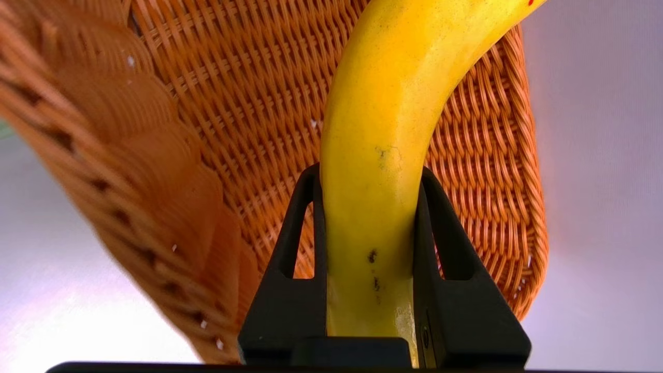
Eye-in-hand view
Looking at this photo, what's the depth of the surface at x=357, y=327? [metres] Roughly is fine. 0.11 metres.
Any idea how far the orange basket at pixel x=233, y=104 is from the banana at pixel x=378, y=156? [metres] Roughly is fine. 0.11 metres.
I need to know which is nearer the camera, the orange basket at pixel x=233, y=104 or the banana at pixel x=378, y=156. The banana.
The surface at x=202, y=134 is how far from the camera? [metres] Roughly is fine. 0.17 metres.
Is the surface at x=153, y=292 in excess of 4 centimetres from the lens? Yes.
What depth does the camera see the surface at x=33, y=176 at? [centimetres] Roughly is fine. 15 centimetres.
